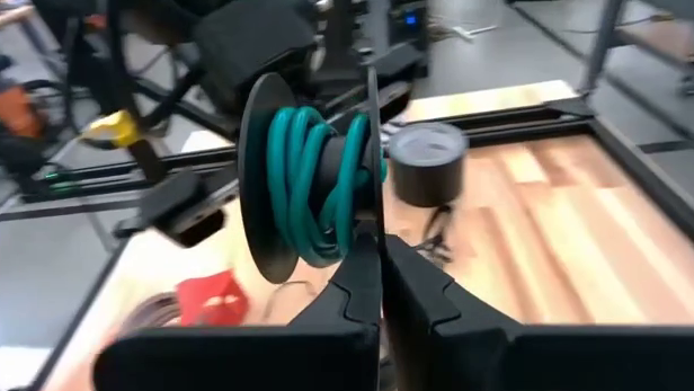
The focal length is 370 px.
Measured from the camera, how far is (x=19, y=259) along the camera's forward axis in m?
1.74

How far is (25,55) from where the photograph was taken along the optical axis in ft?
9.51

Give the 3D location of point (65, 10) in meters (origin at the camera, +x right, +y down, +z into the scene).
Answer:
(-0.364, -0.239, 0.459)

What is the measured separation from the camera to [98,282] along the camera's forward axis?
1.628 feet

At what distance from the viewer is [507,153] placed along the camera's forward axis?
0.56 m

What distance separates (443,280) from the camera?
7.4 cm

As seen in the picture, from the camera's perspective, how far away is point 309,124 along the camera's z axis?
0.394 feet

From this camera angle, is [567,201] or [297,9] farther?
[567,201]

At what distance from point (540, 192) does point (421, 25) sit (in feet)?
7.14

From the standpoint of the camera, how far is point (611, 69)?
2.17 metres

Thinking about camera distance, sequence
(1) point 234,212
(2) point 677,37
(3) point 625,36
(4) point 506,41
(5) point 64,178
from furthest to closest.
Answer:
(4) point 506,41 → (3) point 625,36 → (2) point 677,37 → (5) point 64,178 → (1) point 234,212

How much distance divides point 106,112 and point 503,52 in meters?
2.66

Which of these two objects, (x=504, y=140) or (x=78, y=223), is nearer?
(x=504, y=140)

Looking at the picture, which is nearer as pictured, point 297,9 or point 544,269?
point 297,9

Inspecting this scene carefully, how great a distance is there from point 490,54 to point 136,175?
2566mm

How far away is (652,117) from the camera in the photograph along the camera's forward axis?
5.827 ft

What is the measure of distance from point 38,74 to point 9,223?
1.61 m

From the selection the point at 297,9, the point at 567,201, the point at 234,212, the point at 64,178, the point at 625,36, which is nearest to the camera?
the point at 297,9

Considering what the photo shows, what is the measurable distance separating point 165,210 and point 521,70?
8.547ft

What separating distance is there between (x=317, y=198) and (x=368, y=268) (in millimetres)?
42

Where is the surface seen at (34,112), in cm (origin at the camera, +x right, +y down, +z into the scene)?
(-224.7, -59.9, 254.8)

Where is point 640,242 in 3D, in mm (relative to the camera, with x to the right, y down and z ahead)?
(330, 53, 409)

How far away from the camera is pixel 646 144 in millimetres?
1640
